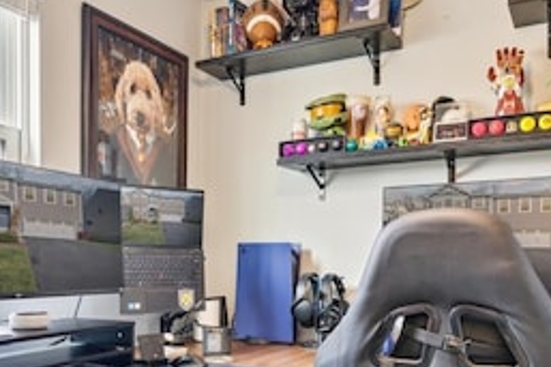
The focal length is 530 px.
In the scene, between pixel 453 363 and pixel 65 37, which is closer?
pixel 453 363

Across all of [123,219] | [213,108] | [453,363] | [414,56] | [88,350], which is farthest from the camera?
[213,108]

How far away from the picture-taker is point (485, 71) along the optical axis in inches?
85.6

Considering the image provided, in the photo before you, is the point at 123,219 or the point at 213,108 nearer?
the point at 123,219

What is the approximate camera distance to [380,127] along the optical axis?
2.28m

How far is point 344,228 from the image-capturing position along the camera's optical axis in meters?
2.35

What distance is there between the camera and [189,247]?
6.76 feet

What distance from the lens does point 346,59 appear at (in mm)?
2488

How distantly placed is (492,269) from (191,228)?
136 centimetres

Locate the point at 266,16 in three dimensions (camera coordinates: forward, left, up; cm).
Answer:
(250, 4, 70)

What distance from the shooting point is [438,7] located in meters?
2.32

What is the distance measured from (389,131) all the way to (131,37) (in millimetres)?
1159

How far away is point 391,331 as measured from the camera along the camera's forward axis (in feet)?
3.33

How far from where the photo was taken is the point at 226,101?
2.75m

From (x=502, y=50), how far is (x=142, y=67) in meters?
1.47

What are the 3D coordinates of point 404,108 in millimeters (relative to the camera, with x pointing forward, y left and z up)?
(2318, -537, 288)

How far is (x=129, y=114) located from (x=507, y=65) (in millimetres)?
1503

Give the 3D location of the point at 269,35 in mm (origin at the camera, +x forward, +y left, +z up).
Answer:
(2493, 29, 619)

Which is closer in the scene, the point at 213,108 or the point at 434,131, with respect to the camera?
the point at 434,131

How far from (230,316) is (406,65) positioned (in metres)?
1.37

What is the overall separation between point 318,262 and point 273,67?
93 centimetres

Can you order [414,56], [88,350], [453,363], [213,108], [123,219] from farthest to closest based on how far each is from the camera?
1. [213,108]
2. [414,56]
3. [123,219]
4. [88,350]
5. [453,363]

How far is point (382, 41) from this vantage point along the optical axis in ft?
7.61
